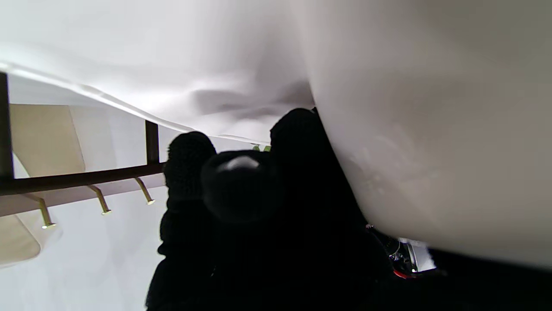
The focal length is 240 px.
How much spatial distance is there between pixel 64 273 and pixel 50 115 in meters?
0.245

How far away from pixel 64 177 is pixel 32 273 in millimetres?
211

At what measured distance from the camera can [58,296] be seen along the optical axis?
1.158ft

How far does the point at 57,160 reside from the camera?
365 millimetres

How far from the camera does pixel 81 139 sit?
0.402 meters

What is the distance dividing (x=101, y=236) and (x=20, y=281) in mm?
109

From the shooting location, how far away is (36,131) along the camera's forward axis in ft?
1.139

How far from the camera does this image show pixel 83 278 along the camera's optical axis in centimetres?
37.9

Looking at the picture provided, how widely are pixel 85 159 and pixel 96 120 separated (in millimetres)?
76

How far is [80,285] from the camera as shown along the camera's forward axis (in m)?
0.377

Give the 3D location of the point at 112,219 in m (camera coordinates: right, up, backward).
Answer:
(-0.310, -0.122, -0.430)

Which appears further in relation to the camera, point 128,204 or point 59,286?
point 128,204

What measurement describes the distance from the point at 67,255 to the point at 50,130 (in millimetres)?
196

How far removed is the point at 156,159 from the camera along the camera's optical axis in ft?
1.055

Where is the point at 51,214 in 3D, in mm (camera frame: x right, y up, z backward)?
(-341, -90, -344)

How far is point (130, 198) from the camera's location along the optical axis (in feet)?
1.545

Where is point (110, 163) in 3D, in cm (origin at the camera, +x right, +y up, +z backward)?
(-32.2, -1.9, -44.0)

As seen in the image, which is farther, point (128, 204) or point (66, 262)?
point (128, 204)

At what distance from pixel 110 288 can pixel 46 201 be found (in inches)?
11.42

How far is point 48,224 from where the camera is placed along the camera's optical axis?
0.703 feet
